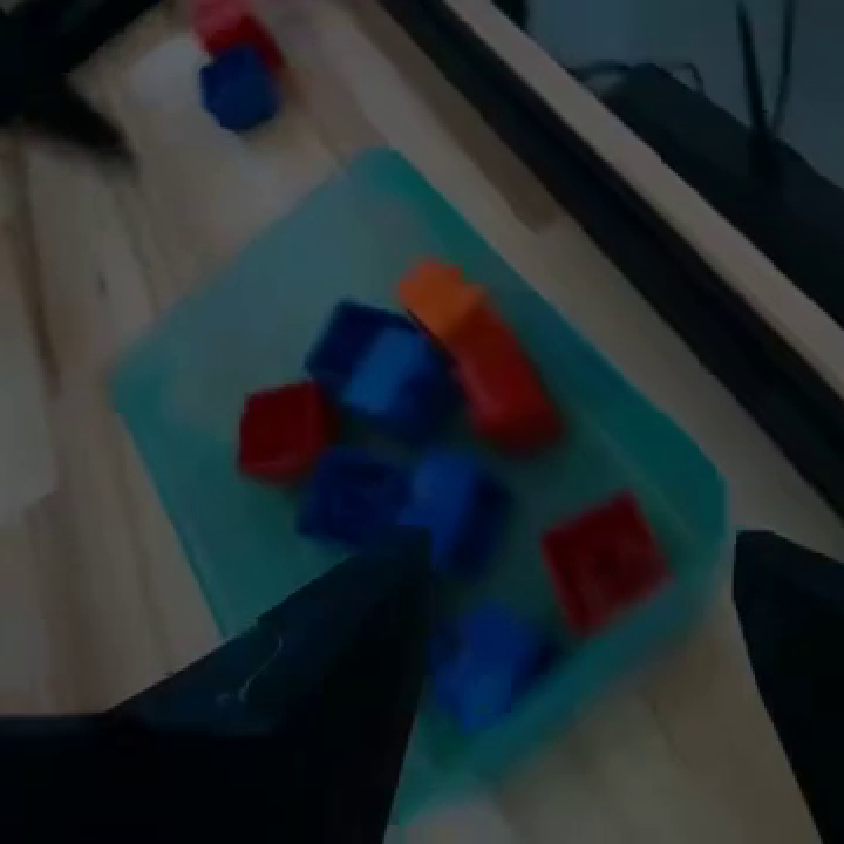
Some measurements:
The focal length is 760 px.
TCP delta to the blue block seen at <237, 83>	left: 15.5 centimetres, up: 8.4 centimetres and forward: 32.7 centimetres
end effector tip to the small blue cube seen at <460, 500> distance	12.5 centimetres
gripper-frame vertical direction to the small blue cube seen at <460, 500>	down
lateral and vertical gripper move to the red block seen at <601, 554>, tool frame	right: 1.3 centimetres and down: 5.6 centimetres
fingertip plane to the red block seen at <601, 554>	9.7 centimetres
